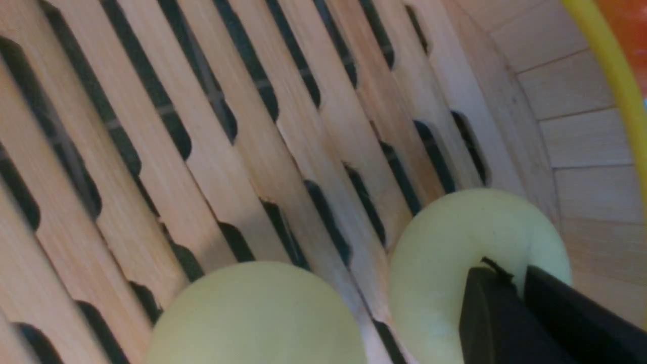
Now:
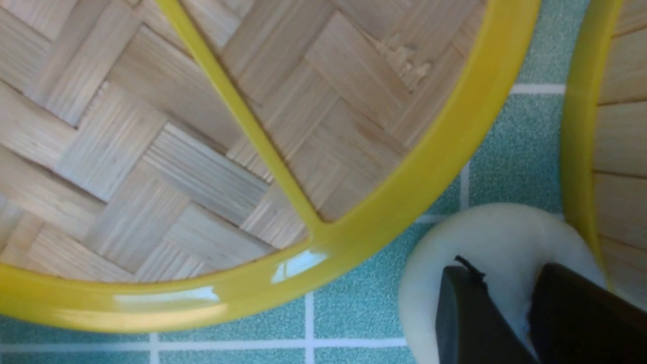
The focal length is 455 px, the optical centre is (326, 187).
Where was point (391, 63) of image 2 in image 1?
out of view
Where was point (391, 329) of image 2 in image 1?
out of view
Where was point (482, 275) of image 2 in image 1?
on the gripper
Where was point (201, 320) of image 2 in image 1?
out of view
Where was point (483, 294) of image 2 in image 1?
on the gripper
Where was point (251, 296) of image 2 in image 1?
out of view
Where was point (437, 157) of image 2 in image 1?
out of view
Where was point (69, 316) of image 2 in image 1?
out of view
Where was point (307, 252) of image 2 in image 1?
out of view
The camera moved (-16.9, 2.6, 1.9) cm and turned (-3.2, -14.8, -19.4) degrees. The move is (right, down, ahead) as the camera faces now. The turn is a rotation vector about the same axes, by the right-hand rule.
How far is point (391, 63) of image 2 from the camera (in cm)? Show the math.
Match in image 1: out of view, so can't triangulate
Depth ≈ 11.2 cm
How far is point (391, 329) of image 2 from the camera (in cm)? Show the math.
Match in image 1: out of view, so can't triangulate
Depth ≈ 14.2 cm
